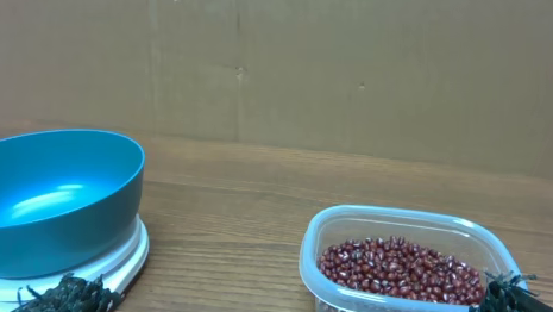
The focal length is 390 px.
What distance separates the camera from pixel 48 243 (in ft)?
0.904

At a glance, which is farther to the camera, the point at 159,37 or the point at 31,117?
the point at 31,117

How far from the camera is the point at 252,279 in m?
0.361

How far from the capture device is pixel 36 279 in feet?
0.971

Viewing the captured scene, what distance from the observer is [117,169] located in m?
0.399

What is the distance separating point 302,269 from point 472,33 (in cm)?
43.9

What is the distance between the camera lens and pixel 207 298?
0.339 meters

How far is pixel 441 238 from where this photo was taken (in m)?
0.332

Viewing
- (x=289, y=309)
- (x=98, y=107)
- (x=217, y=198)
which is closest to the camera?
(x=289, y=309)

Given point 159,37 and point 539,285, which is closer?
point 539,285

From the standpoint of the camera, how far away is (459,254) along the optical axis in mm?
327

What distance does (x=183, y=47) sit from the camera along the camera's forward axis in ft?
2.014

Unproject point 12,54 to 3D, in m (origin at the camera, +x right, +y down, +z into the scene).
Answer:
(-0.448, -0.173, 0.674)

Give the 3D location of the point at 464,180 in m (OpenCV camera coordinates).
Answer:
(0.278, 0.036, 0.556)

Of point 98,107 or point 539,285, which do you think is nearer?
point 539,285

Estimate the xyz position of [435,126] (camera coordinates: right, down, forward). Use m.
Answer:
(0.248, -0.045, 0.586)

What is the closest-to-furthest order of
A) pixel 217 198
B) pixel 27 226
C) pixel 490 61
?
pixel 27 226, pixel 217 198, pixel 490 61

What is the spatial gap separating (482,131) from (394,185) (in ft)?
0.572

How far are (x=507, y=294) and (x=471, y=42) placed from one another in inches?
21.14

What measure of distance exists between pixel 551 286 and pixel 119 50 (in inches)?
25.99

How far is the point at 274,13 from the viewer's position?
0.568 metres

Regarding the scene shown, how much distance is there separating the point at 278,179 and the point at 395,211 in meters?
0.227

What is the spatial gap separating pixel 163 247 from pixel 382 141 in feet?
1.229
